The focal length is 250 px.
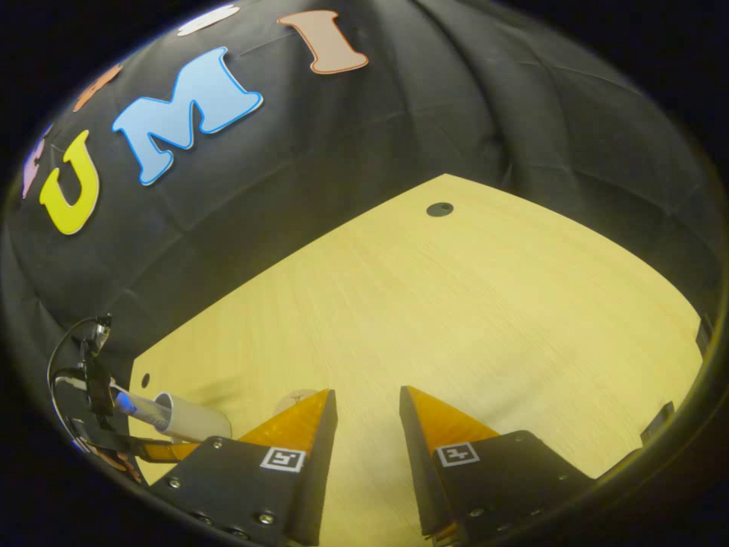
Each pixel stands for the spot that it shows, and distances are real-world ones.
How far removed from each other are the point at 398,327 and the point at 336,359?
0.089 meters

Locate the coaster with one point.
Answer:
(292,397)

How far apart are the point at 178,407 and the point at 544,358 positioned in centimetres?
41.1

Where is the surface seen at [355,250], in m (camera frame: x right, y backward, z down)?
(-0.018, -0.453, -0.049)

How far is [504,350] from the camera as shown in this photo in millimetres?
212

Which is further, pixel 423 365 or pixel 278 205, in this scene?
pixel 278 205

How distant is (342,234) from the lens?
52.1 centimetres

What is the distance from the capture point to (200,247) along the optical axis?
1.582 ft

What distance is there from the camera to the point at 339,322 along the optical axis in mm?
329

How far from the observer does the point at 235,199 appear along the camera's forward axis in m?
0.457

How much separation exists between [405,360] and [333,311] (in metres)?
0.141

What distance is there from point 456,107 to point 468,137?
0.104 metres

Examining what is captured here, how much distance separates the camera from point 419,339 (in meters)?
0.265

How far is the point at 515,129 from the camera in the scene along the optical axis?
1.369 ft

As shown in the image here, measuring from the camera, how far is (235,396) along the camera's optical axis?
279 millimetres

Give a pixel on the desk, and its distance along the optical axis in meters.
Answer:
(484,318), 0.250 meters

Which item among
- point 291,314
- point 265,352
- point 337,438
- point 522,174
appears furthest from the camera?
point 522,174

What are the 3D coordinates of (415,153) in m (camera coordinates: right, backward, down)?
(0.132, -0.547, -0.351)

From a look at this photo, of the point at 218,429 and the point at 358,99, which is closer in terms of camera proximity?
the point at 218,429
